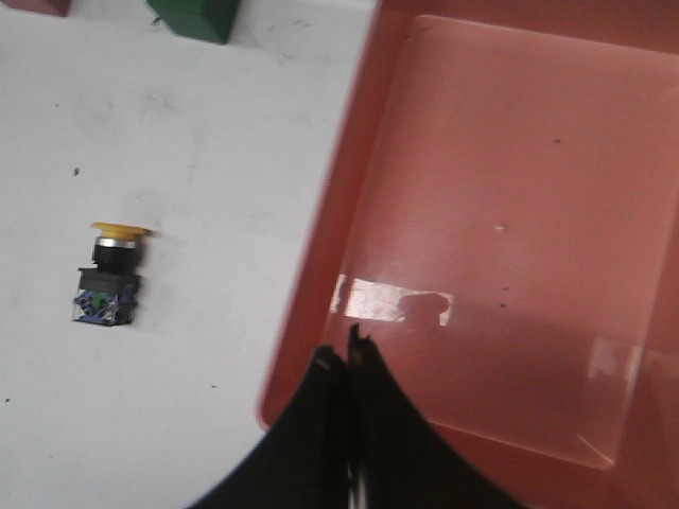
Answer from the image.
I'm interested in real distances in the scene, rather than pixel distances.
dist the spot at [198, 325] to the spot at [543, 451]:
26.8 centimetres
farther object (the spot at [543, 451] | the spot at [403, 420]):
the spot at [543, 451]
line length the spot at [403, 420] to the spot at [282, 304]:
32.7 centimetres
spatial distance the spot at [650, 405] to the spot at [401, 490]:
34.1 centimetres
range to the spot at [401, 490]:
6.4 centimetres
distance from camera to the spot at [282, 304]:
40.4 centimetres
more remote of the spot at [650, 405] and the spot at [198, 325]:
the spot at [198, 325]
